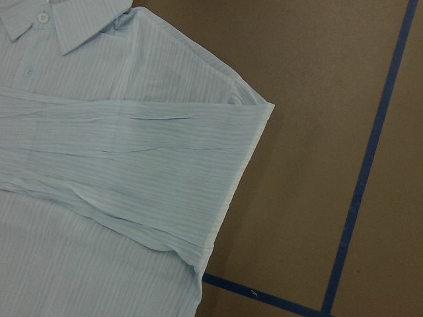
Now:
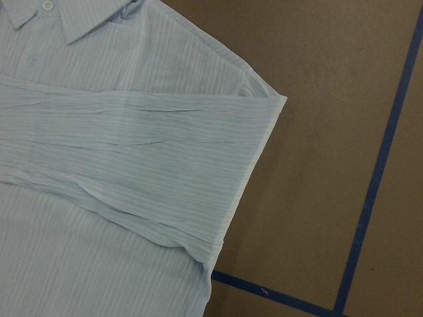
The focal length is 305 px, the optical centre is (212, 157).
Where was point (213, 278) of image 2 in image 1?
[204, 281]
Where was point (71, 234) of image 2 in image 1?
[66, 239]
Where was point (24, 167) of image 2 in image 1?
[21, 174]
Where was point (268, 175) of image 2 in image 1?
[257, 180]
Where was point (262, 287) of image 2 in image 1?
[251, 289]
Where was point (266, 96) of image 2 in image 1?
[254, 103]
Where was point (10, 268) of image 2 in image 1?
[8, 273]
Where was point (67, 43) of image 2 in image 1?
[62, 54]
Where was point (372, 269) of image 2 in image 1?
[358, 271]
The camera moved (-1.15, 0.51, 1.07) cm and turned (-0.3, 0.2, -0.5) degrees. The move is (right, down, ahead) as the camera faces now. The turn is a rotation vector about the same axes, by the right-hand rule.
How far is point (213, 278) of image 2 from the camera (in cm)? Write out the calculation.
Same point in image 1: (204, 281)
Lens distortion: small
Corrected for the turn = (204, 281) rotated by (0.3, -0.2, 0.5) degrees = (202, 279)
Parallax in x = 202 - 213 = -11 px
Pixels from centre = 202 - 212 = -10 px
Depth = (focal length · move right - pixels from centre · move ahead) / parallax = (305 · (-1.15) - (-10) · 1.07) / (-11) = (-350.75 - (-10.7)) / (-11) = -340.05 / (-11) = 30.9 cm
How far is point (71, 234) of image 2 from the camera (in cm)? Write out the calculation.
Same point in image 1: (66, 239)
Lens distortion: small
Corrected for the turn = (66, 239) rotated by (0.3, -0.2, 0.5) degrees = (64, 236)
Parallax in x = 64 - 71 = -7 px, too small to triangulate
Depth by eye ≈ 32.5 cm
